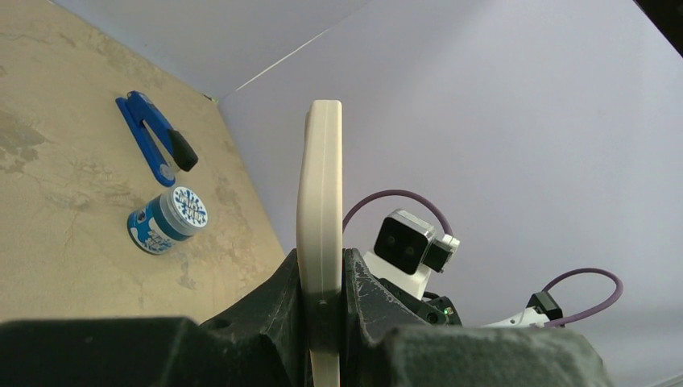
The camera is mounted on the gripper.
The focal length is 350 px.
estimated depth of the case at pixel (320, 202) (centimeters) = 9.3
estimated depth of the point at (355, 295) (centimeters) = 9.1
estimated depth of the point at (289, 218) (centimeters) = 84.0
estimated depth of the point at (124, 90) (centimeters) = 55.2
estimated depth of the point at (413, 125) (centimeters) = 80.3
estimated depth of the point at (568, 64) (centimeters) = 73.6
